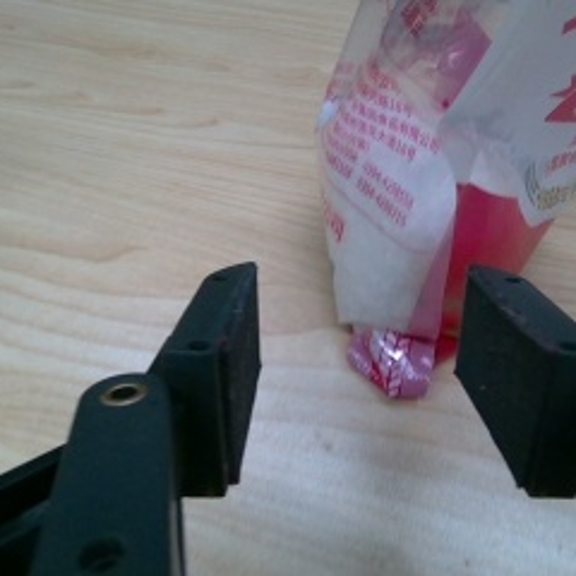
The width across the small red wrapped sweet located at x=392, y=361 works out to 26 mm.
